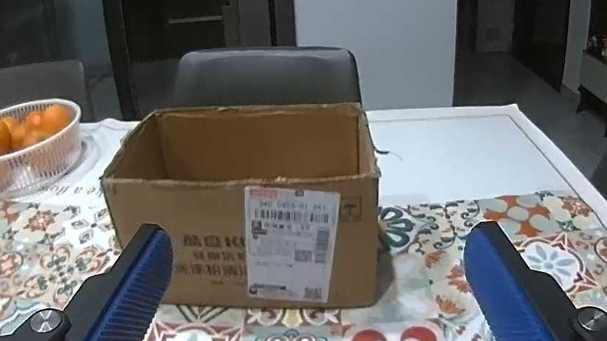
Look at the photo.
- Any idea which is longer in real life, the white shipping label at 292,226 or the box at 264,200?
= box
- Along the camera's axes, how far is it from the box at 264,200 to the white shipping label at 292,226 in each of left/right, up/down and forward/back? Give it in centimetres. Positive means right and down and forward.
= [2.1, 2.4, 1.0]
